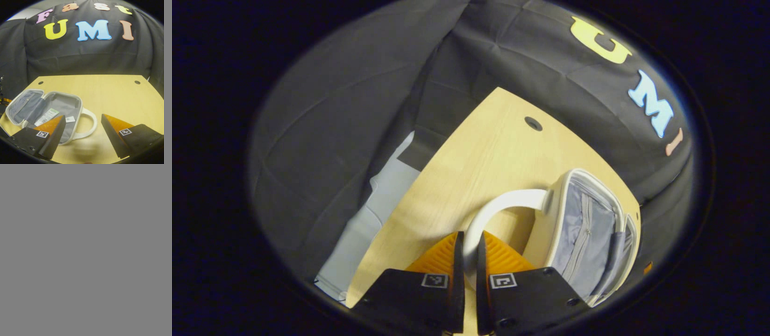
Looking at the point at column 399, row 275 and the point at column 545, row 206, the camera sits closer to the point at column 399, row 275.
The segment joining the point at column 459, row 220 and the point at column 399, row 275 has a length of 12.8 centimetres.
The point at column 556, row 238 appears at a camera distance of 12.6 centimetres.
